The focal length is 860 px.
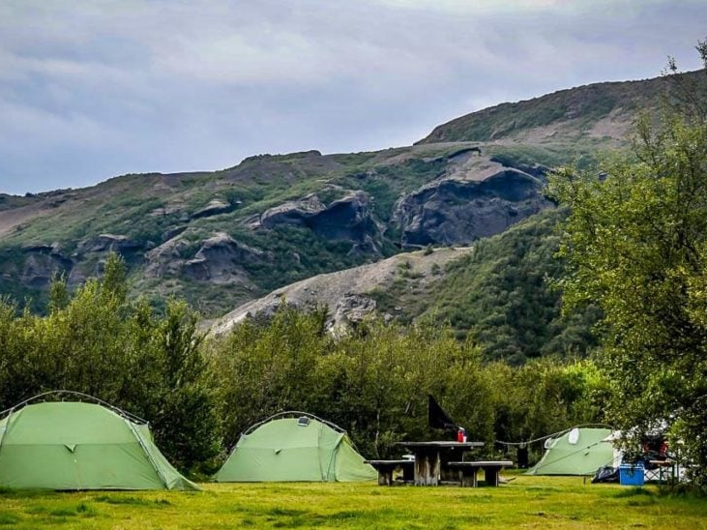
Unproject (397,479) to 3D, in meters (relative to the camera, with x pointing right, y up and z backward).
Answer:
(1.72, -8.32, -33.37)

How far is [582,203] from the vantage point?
31.1 meters

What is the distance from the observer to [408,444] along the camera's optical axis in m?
31.3

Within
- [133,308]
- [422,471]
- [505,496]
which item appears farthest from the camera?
[133,308]

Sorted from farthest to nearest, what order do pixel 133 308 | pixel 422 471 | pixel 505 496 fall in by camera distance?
1. pixel 133 308
2. pixel 422 471
3. pixel 505 496

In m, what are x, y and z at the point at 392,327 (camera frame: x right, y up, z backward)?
(2.87, -4.66, -64.31)

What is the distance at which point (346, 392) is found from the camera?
49.6m

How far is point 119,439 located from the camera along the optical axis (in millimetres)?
25471

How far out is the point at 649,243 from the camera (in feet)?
78.1

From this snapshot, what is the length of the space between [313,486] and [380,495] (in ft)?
18.1

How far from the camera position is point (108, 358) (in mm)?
34705

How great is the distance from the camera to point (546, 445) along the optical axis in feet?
152

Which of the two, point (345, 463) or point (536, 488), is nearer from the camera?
point (536, 488)

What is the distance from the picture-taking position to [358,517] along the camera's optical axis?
1838 centimetres

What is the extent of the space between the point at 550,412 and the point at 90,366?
42.3 metres

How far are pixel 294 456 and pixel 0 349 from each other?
12.4m

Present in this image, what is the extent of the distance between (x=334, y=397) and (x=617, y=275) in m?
31.1

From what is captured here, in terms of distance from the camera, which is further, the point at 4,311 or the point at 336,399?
the point at 336,399

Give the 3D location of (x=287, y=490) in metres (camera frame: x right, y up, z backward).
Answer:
(-2.14, -7.33, -27.82)

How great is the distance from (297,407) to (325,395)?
6.33 ft

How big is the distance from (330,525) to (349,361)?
33.1 m

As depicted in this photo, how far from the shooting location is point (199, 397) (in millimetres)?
35531
